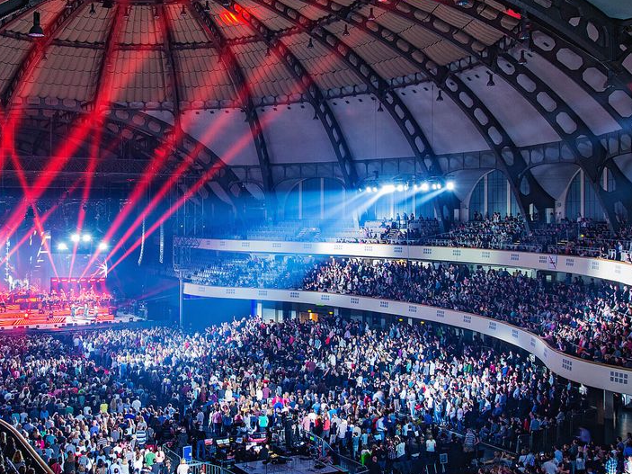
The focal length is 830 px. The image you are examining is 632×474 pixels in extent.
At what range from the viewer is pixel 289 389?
1185 inches

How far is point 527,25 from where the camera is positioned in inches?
1009

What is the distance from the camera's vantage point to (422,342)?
35105 mm

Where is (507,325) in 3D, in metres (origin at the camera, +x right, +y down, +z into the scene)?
(7.18, 3.30, 32.05)

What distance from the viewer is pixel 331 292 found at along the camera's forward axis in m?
42.9

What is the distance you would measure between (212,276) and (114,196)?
27.0ft

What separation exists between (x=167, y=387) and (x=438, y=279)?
15.3m

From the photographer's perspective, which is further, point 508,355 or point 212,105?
point 212,105

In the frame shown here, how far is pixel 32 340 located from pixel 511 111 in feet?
81.1

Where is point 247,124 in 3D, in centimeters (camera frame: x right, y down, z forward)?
(-378, -620, 4524)

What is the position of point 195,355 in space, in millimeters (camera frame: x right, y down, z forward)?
(-4999, 4906, 34144)

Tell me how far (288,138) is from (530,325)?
1956 cm

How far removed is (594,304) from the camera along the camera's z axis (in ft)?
100

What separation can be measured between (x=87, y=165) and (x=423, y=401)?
28.2 m

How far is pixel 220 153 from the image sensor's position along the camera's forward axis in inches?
1947

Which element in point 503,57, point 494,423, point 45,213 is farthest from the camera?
point 45,213

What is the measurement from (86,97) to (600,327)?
28123 millimetres

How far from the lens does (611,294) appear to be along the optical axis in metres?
31.9

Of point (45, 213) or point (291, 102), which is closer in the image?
point (291, 102)

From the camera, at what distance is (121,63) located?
39.4m

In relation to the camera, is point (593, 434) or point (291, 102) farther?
point (291, 102)

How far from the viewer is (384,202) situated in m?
47.1

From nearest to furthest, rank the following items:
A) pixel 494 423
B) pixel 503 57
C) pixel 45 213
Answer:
pixel 494 423 → pixel 503 57 → pixel 45 213
